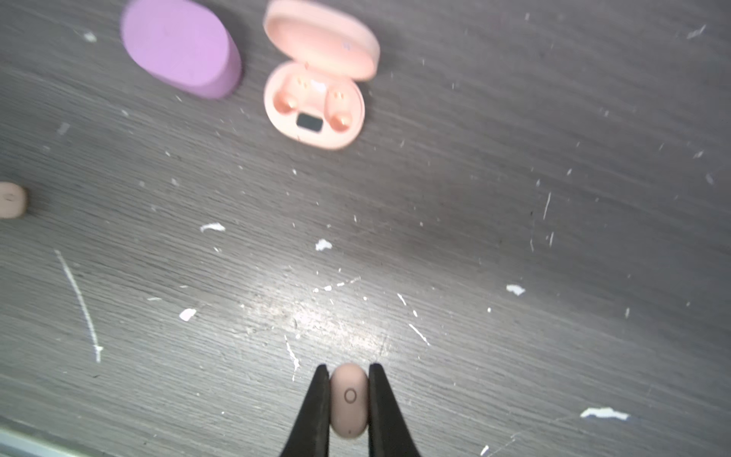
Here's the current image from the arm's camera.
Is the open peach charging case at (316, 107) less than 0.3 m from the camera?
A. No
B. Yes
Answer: B. Yes
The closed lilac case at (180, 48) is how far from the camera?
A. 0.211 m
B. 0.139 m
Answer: B. 0.139 m
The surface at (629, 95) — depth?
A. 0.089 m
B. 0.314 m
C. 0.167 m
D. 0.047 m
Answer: C. 0.167 m
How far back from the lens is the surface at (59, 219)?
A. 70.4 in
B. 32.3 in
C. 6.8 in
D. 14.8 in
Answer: C. 6.8 in
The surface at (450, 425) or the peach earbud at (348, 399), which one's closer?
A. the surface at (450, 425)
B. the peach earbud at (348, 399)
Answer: B. the peach earbud at (348, 399)
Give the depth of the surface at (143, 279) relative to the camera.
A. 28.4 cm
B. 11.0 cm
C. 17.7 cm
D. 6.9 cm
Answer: C. 17.7 cm
